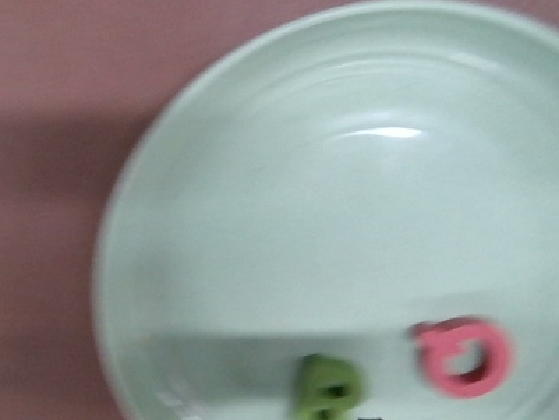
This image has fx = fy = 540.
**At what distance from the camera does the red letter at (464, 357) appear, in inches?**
8.3 inches.

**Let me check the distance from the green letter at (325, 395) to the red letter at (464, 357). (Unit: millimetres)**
55 millimetres.

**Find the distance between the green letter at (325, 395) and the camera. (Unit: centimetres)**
20.8 centimetres.

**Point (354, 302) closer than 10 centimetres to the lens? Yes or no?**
No.

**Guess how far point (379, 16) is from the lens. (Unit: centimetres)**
16.7 centimetres.

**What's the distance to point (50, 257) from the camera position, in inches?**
7.9 inches.

